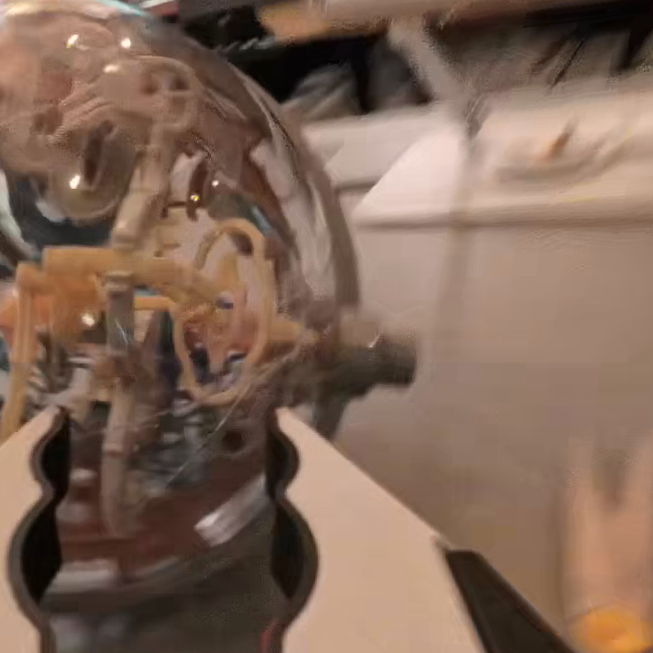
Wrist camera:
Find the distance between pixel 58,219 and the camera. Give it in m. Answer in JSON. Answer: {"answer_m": 0.165}
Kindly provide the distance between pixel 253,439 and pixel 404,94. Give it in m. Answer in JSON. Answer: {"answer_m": 3.274}
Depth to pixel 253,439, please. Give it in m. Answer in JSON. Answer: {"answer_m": 0.180}
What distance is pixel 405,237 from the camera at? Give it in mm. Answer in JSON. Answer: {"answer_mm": 489}
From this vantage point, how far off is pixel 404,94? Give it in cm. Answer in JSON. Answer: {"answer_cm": 330.0}
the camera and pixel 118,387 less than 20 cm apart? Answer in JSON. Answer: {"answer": true}
